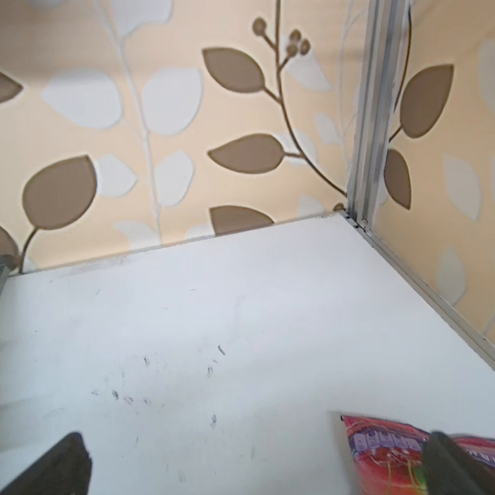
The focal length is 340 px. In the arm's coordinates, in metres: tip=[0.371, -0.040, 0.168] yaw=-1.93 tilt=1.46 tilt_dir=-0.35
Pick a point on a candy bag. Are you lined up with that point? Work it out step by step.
Candy bag: at (386, 444)
Where the gripper would land if lowered straight down: below the picture
Offset right in the picture ≈ 0.075 m
Offset up in the picture ≈ 0.070 m
Picture right, in the arm's axes = (cos(yaw), sin(yaw)) = (cos(-1.93), sin(-1.93)) = (-0.352, -0.936)
Picture up, in the arm's axes = (-sin(yaw), cos(yaw)) = (0.936, -0.352)
Move = offset right * picture right + offset up * picture up = 0.075 * (-0.352, -0.936) + 0.070 * (0.936, -0.352) = (0.039, -0.095) m
Goal = tip + move = (0.371, -0.040) + (0.039, -0.095) = (0.410, -0.135) m
Distance to move = sqrt(0.039^2 + (-0.095)^2) = 0.103 m
Lined up (within 0.02 m)? 0.103 >= 0.02, so no
